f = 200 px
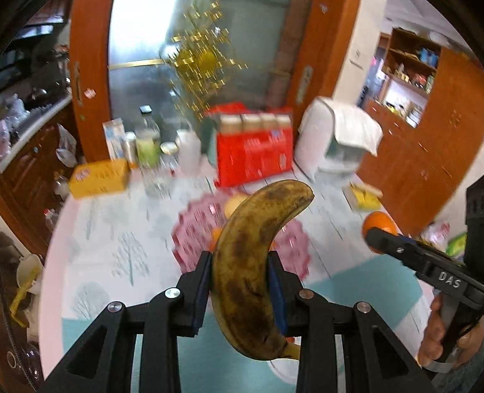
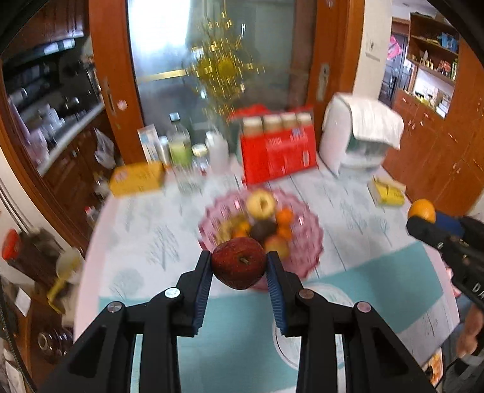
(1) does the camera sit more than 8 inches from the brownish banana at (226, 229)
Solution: Yes.
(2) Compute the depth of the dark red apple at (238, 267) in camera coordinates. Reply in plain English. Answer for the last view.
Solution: Looking through the camera, the dark red apple at (238, 267) is about 4.0 inches away.
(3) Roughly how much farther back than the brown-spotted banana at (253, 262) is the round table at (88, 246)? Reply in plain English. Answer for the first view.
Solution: With the brown-spotted banana at (253, 262) set to zero depth, the round table at (88, 246) sits at 9.4 inches.
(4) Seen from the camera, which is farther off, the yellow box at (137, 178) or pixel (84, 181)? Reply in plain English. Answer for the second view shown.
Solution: Comparing the yellow box at (137, 178) with pixel (84, 181), the object at greater depth is pixel (84, 181).
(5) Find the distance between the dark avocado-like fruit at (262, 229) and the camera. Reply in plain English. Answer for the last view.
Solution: Relative to the camera, the dark avocado-like fruit at (262, 229) sits at a depth of 17.2 inches.
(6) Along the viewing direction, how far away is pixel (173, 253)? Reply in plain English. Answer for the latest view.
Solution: Pixel (173, 253) is at a depth of 17.4 inches.
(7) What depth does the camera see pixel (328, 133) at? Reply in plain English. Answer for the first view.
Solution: In camera coordinates, pixel (328, 133) has a depth of 21.3 inches.
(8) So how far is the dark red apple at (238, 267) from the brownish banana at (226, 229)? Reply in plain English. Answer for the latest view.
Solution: Measured point to point, the dark red apple at (238, 267) and the brownish banana at (226, 229) are 12.9 inches apart.
